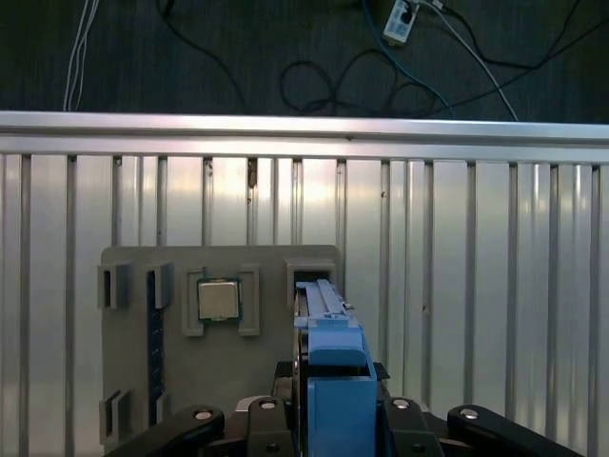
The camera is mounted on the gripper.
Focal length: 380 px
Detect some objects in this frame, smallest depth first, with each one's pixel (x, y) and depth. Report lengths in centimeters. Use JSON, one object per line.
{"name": "silver metal chip", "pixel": [216, 300], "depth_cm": 31.6}
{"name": "white power strip", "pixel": [399, 24], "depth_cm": 116.9}
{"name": "black cable", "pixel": [245, 109], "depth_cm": 117.5}

